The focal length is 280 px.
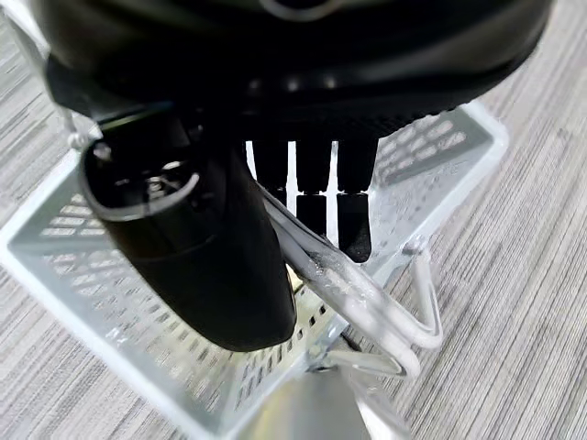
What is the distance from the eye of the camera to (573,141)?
0.657 meters

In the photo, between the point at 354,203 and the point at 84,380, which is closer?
the point at 354,203

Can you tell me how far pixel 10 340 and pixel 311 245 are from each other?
897 millimetres

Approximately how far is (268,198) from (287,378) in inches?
6.65

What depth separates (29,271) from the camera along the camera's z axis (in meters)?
0.225

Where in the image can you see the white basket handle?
[367,302]

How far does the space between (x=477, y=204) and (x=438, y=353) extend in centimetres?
34.1

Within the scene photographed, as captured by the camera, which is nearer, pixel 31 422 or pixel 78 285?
pixel 78 285

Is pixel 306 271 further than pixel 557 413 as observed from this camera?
No

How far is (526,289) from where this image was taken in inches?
21.92

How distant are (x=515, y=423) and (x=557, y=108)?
742 millimetres

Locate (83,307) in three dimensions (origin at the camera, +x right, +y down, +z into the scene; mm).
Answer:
(-186, 70, 245)

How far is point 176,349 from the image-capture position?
284 millimetres

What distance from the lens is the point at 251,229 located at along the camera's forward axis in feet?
0.220

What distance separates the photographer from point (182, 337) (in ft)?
0.979

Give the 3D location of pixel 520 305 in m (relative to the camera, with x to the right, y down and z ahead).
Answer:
(0.454, 0.154, 0.547)

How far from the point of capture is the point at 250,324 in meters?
0.078

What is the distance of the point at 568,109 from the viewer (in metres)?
0.689
